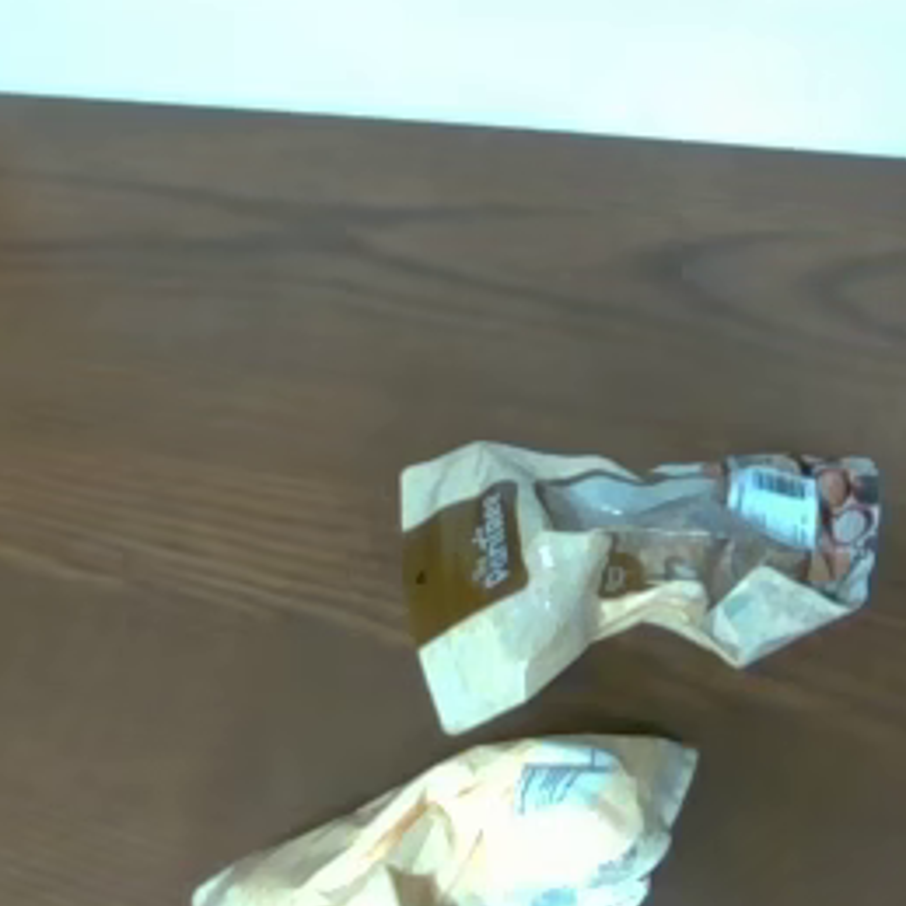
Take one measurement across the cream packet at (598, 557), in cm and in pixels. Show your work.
Physical size ≈ 21.5 cm
Endpoints: (409, 601), (876, 493)
Size in pixels = √((876 − 409)² + (601 − 493)²) = 479 px
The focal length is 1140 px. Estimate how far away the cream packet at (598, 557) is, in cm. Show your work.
Depth = focal length × physical size / size in pixels = 1140 × 21.5 / 479 = 51.2 cm
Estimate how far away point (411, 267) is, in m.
0.660
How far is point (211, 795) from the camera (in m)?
0.520
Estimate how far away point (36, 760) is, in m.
0.543
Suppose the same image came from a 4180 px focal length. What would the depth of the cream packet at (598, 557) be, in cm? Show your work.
Depth = focal length × physical size / size in pixels = 4180 × 21.5 / 479 = 187.6 cm
